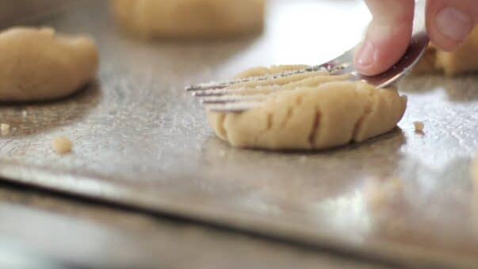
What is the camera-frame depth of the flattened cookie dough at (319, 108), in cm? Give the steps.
Edge pixels: (214, 133), (404, 95)
Actual span across the view: about 4.7 cm
Apparent span = sqrt((404 - 214)^2 + (133 - 95)^2) = 194 px
Focal length: about 1550 px
Distance = focal length * actual span / apparent span = 1550 * 4.7 / 194 = 37.6 cm
